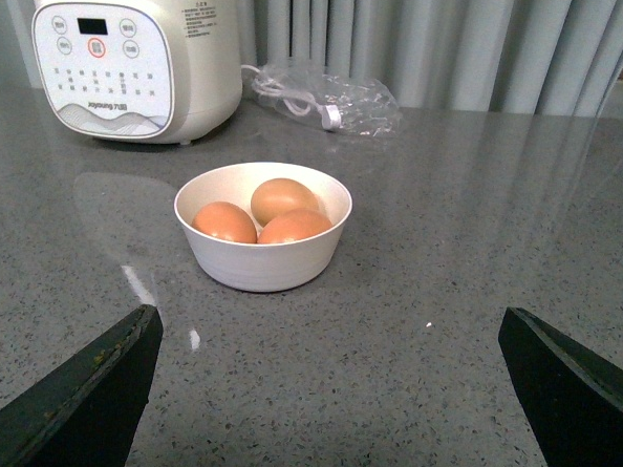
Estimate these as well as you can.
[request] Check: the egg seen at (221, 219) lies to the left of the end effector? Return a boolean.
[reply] True
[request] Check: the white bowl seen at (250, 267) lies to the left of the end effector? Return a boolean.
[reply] True
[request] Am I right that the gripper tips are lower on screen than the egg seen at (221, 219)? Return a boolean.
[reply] True.
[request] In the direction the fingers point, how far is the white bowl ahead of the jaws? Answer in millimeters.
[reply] 128mm.
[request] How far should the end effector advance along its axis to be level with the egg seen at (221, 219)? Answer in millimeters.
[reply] 160mm.
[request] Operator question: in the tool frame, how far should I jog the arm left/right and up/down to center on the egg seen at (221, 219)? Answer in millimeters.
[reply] Left: 52mm, then down: 63mm.
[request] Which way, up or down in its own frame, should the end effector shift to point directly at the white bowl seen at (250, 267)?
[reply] Down.
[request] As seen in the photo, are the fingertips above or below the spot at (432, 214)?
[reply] Below.
